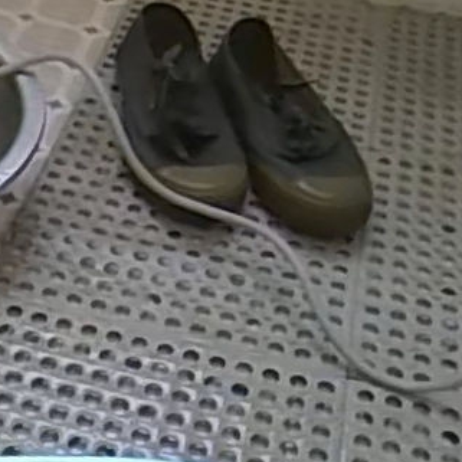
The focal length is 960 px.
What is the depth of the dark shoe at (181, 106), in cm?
85.6
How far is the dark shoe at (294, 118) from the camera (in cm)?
85.7
